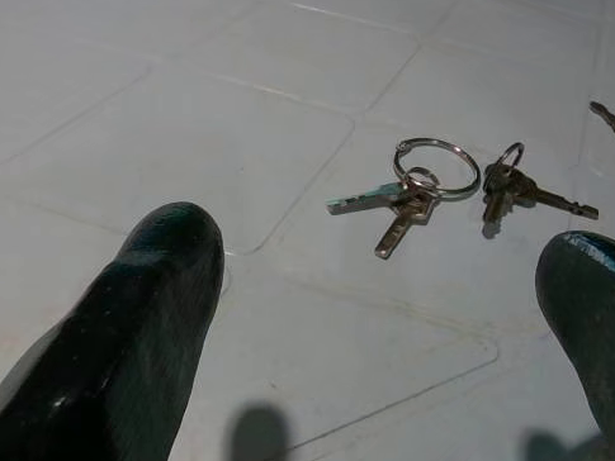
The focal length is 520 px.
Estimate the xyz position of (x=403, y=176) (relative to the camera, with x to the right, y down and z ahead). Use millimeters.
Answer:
(44, -24, 231)

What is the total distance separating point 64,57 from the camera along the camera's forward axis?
0.951 ft

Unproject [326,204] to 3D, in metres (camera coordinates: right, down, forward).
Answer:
(0.008, -0.011, 0.219)

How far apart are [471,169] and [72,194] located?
176mm

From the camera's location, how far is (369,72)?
0.300m

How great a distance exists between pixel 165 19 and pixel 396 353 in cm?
26.5

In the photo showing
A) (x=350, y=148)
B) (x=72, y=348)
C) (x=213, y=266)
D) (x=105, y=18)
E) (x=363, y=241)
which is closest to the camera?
(x=72, y=348)

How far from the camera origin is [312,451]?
151 millimetres

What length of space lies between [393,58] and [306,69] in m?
0.058

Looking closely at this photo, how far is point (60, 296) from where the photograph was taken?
0.604 feet

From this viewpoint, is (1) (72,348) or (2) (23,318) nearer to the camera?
(1) (72,348)

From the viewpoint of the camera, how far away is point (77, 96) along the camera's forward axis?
26.5cm

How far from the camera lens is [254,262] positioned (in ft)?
0.646

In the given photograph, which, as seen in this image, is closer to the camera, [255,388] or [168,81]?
[255,388]

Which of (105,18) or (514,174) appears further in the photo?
(105,18)

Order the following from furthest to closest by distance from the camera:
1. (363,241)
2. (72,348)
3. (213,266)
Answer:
(363,241) > (213,266) > (72,348)

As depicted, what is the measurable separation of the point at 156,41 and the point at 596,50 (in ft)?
0.993

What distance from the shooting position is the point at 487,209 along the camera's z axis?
217 millimetres

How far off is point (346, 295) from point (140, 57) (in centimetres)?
19.5

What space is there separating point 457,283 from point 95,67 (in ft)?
0.729

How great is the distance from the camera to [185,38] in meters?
0.315

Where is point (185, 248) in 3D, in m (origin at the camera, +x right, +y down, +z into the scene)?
(-0.019, 0.003, 0.085)

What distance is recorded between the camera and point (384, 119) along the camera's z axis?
0.875 feet
